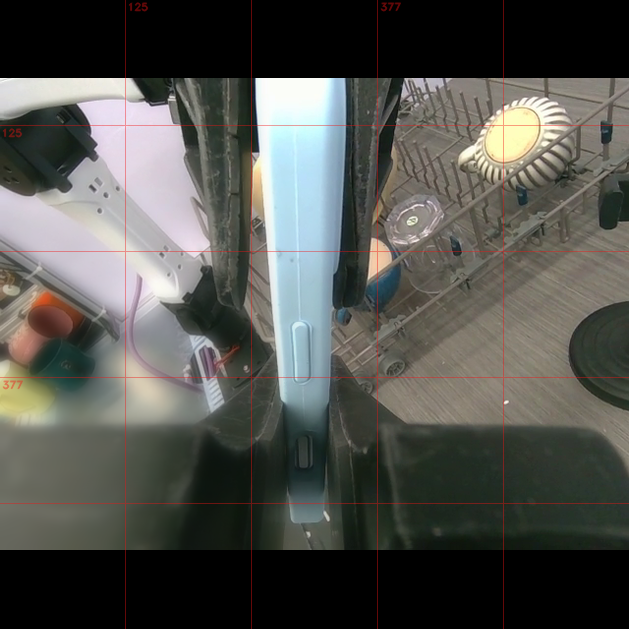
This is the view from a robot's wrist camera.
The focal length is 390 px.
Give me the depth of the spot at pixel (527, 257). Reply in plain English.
The distance between the lens and the spot at pixel (527, 257) is 18.4 inches.
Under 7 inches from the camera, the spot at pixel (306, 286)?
Yes.
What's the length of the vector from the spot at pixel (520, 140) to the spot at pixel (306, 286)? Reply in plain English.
The spot at pixel (306, 286) lies at a distance from the spot at pixel (520, 140) of about 17.3 inches.
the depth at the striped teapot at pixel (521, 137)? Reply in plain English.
The striped teapot at pixel (521, 137) appears at a camera distance of 16.0 inches.
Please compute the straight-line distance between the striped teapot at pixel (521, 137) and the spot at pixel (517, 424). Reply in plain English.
From the striped teapot at pixel (521, 137) to the spot at pixel (517, 424) it is 11.7 inches.
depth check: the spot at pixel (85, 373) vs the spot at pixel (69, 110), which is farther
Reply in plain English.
Between the spot at pixel (85, 373) and the spot at pixel (69, 110), the object deeper in the scene is the spot at pixel (85, 373).
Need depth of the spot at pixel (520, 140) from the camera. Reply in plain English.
In camera coordinates, the spot at pixel (520, 140) has a depth of 16.0 inches.
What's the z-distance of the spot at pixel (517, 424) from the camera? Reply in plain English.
The range from the camera to the spot at pixel (517, 424) is 14.6 inches.
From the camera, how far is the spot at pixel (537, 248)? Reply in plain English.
The image puts the spot at pixel (537, 248) at a depth of 18.3 inches.
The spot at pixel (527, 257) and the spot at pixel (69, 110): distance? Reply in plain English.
The estimated distance from the spot at pixel (69, 110) to the spot at pixel (527, 257) is 20.4 inches.
